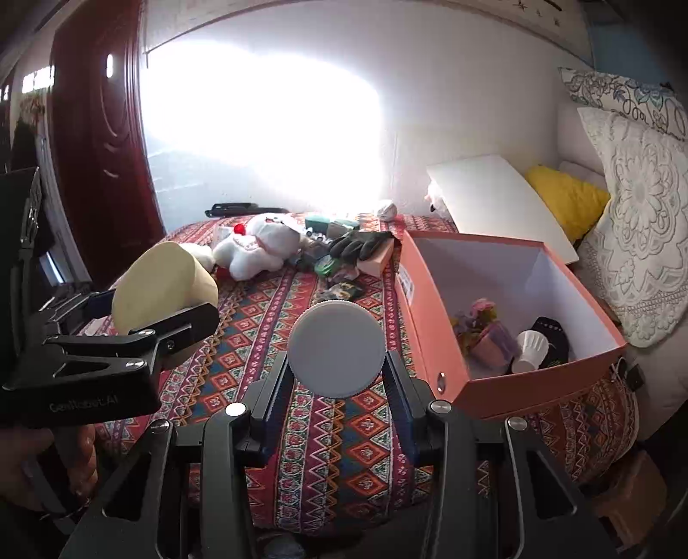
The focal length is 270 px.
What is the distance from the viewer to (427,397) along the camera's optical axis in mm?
83

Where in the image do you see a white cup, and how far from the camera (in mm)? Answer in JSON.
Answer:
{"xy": [531, 351], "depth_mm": 322}

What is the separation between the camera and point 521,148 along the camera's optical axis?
72.0 centimetres

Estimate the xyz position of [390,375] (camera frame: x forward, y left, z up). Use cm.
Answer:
(9.8, -2.0, -3.2)

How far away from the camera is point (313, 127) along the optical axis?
788 millimetres

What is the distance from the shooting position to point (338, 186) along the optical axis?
0.91 m

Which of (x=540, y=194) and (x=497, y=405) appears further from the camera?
(x=540, y=194)

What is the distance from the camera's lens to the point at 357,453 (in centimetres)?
28.7

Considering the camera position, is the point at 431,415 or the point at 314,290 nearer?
the point at 431,415

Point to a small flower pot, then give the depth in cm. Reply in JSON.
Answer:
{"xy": [486, 331], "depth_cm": 35.3}

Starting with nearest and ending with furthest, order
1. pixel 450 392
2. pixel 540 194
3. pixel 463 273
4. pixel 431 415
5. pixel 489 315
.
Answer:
pixel 431 415
pixel 450 392
pixel 489 315
pixel 463 273
pixel 540 194

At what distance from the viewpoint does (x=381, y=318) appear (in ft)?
1.55

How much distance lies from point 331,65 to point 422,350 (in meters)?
0.90

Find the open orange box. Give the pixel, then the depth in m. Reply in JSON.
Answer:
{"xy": [434, 336], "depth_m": 0.320}

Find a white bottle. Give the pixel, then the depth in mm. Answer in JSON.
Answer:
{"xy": [336, 349], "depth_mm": 102}

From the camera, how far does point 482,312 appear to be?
37.6 centimetres

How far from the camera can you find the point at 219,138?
2.655 ft

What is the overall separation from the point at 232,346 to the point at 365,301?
0.859 ft

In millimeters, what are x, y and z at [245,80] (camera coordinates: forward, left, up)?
(673, 330, 755)

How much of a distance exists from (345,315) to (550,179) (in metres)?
0.94

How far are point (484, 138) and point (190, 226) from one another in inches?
45.36

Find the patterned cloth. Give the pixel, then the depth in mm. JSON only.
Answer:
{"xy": [344, 452], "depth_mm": 288}
